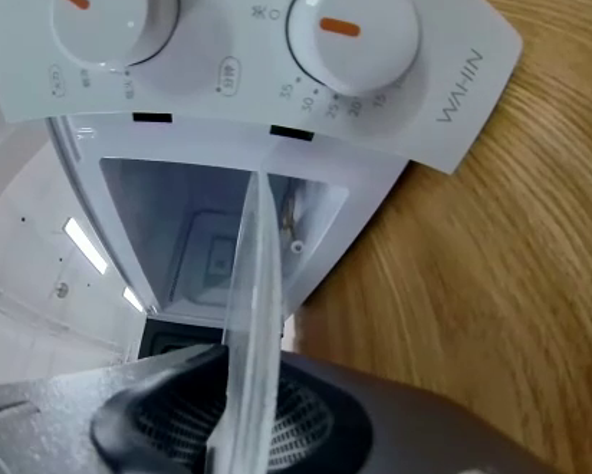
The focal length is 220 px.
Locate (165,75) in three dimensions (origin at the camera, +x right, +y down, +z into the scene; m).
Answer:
(-0.042, -0.059, 0.057)

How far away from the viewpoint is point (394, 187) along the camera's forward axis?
0.180m

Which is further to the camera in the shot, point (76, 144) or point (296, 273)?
point (296, 273)

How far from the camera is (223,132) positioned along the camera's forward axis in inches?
4.27

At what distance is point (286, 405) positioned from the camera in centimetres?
7.8

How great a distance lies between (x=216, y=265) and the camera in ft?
1.371

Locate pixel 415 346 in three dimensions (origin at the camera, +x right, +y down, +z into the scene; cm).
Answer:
(8.4, 7.2, 13.6)

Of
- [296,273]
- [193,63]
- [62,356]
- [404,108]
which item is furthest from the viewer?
[62,356]

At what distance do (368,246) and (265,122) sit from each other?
159mm

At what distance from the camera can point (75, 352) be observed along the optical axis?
2.155m

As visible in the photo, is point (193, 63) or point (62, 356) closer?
point (193, 63)

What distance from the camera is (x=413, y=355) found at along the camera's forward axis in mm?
136

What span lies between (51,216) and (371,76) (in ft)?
11.943

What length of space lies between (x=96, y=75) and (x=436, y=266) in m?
0.199

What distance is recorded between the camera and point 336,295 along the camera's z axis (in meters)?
0.250

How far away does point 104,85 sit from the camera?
0.051 m

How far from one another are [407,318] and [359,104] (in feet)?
0.456
